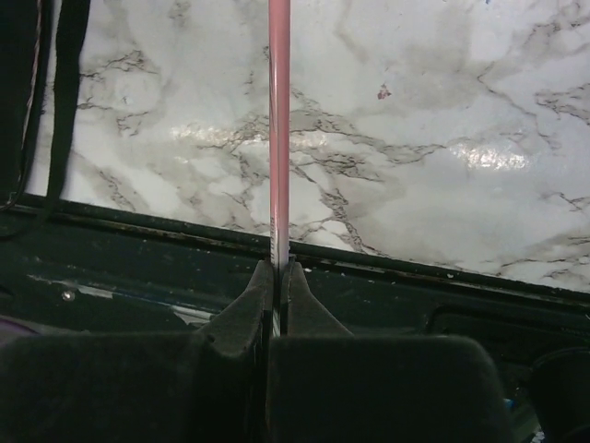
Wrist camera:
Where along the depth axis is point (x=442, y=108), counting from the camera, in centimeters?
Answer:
~20.5 cm
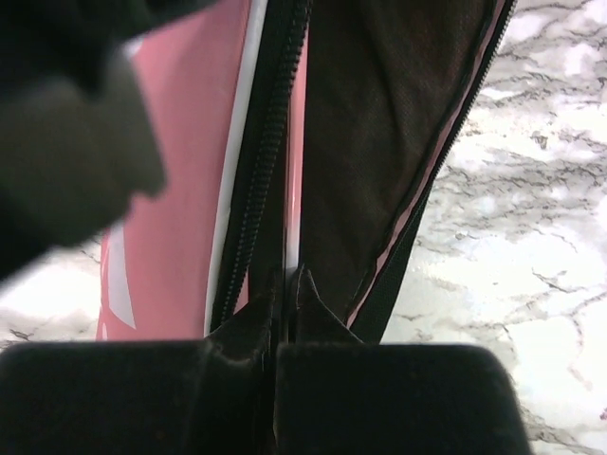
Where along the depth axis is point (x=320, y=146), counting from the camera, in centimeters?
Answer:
~21.4 cm
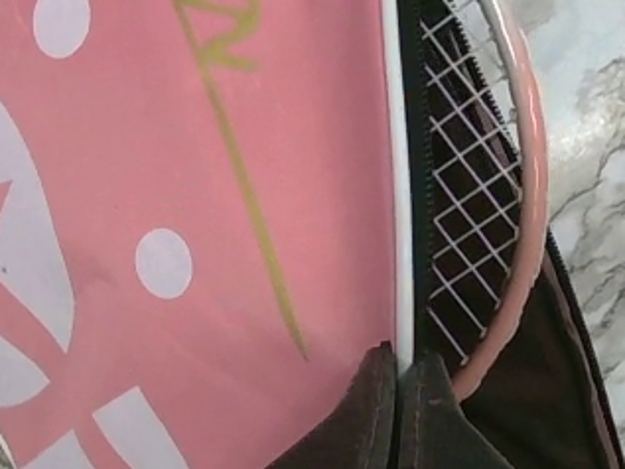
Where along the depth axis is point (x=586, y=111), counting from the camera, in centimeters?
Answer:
~32.1 cm
